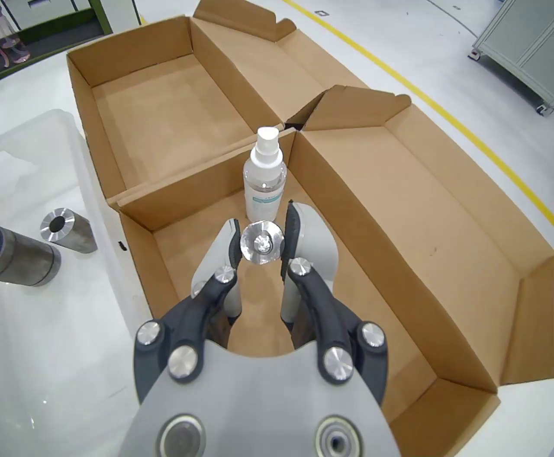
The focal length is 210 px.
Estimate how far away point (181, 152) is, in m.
0.307
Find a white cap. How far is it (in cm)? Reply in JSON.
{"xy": [267, 144], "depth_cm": 14.8}
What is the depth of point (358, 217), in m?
0.226
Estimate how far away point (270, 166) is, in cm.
16.6
